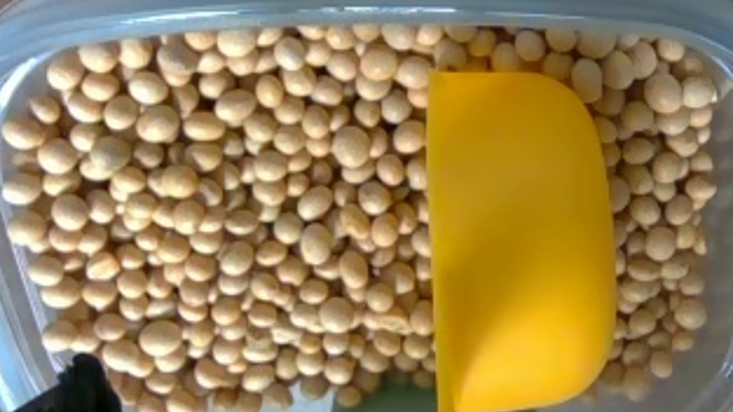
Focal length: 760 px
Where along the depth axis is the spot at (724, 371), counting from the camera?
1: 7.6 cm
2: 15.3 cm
2
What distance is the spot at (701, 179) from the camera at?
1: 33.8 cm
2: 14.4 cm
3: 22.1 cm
2
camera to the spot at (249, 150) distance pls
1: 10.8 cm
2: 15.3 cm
2
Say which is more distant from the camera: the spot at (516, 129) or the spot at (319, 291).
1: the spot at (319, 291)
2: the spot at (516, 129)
1
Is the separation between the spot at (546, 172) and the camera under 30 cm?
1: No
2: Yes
2
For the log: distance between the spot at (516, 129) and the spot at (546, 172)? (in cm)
0.9 cm
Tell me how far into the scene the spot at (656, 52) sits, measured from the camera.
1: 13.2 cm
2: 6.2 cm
1
